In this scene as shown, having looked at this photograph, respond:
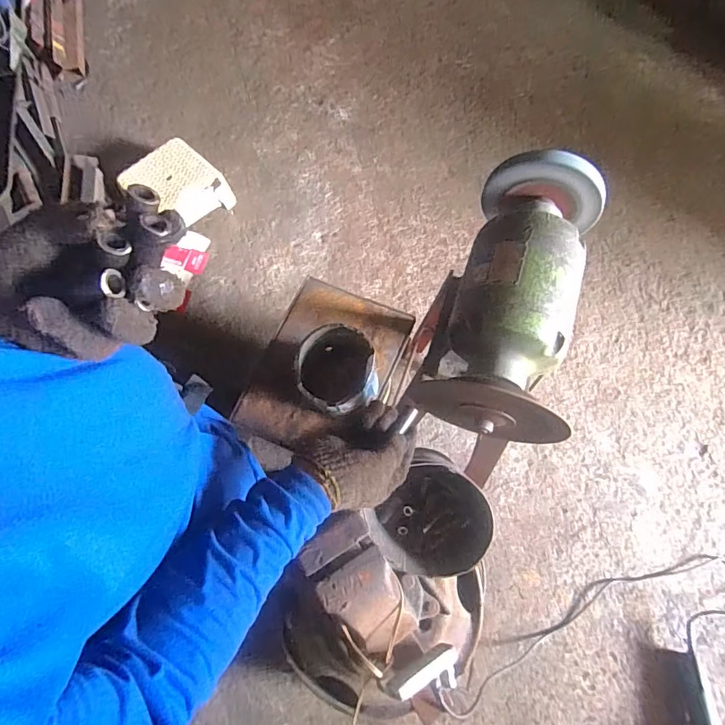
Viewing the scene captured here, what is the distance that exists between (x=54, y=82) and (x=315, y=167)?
1233 mm

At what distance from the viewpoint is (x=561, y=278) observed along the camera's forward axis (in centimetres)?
58.1

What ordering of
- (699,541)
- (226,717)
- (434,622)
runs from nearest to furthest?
(434,622), (226,717), (699,541)

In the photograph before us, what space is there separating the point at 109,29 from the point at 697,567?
3141mm

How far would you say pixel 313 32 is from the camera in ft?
6.984

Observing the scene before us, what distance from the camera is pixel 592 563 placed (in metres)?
1.320

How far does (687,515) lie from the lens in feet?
4.475

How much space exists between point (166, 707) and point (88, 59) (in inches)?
102.48

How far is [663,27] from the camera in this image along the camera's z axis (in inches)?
81.80

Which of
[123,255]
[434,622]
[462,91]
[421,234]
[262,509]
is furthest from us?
[462,91]

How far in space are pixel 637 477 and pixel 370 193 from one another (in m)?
1.368

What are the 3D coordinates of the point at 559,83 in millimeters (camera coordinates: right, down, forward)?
(884, -1251, 2009)

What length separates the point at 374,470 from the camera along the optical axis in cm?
50.3

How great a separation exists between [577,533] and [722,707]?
1.806 ft

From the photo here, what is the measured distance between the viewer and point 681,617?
127.4 cm

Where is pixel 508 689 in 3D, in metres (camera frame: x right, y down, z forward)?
(0.393, 0.880, 1.208)

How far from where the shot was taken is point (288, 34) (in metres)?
2.130

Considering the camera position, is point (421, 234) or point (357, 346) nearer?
point (357, 346)

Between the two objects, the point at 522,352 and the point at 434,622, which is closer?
the point at 522,352

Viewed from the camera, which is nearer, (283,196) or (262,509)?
(262,509)

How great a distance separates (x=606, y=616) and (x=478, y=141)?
5.769 feet

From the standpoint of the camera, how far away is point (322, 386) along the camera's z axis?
1137 mm

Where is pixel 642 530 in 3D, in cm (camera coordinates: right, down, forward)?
(84.2, 50.5, 134.9)
